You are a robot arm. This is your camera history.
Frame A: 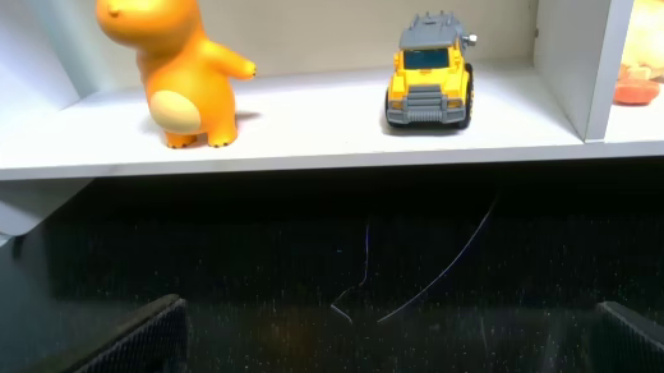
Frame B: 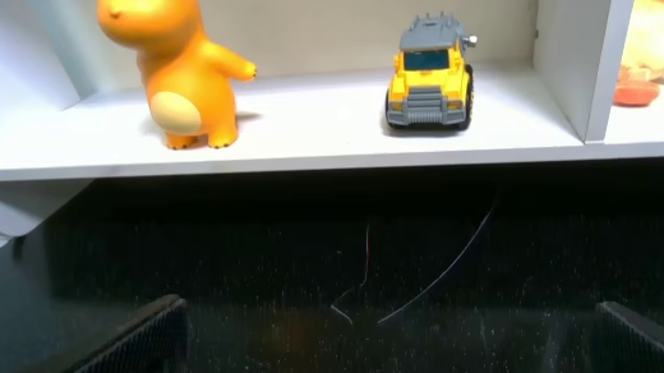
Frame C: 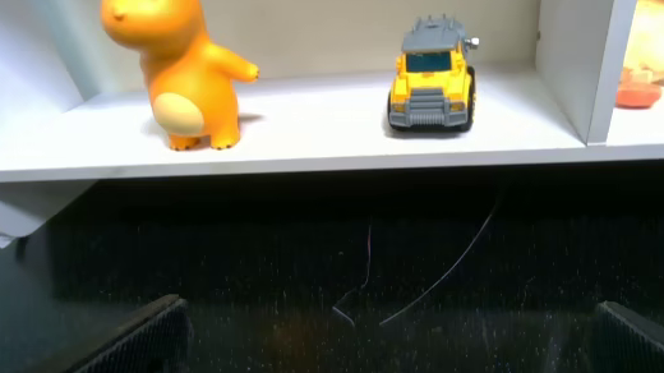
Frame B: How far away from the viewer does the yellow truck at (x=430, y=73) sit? 289 millimetres.
